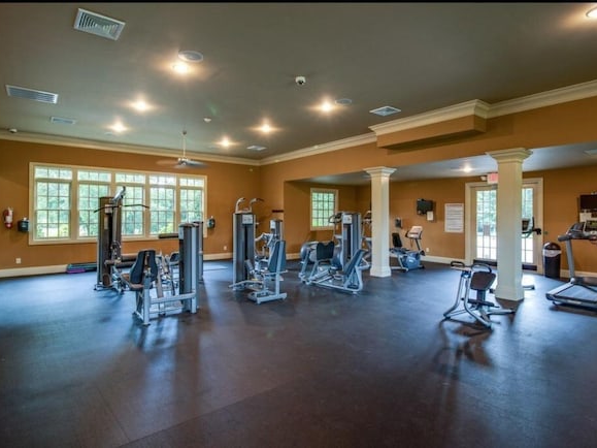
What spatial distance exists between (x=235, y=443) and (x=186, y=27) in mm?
3400

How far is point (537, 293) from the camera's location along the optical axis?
616cm

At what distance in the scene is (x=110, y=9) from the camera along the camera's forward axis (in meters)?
3.03

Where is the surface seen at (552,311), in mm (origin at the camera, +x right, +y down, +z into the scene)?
(3551, 1220, 5039)

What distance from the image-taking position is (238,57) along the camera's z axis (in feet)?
12.9

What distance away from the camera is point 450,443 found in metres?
2.12

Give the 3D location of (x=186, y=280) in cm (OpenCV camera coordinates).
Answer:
(-159, 79, 502)

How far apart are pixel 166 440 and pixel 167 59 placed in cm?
371

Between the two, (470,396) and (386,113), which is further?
(386,113)

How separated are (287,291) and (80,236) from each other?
17.9ft

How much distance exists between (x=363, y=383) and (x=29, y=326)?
4.05 metres

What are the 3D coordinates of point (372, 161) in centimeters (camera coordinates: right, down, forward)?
(160, -135, 772)

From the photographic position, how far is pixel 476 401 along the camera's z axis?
8.57 ft

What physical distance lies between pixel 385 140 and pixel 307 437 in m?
5.86

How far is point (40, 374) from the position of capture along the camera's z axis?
9.97ft

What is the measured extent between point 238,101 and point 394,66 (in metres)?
2.40

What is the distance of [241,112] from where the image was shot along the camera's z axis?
19.6 feet

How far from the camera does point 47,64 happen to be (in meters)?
4.15

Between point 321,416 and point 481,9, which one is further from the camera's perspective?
point 481,9

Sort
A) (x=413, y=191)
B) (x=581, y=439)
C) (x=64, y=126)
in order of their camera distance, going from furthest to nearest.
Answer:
(x=413, y=191), (x=64, y=126), (x=581, y=439)

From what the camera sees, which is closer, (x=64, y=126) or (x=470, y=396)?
(x=470, y=396)

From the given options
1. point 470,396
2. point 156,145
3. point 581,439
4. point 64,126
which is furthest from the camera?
point 156,145

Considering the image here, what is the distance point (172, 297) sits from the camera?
473 centimetres
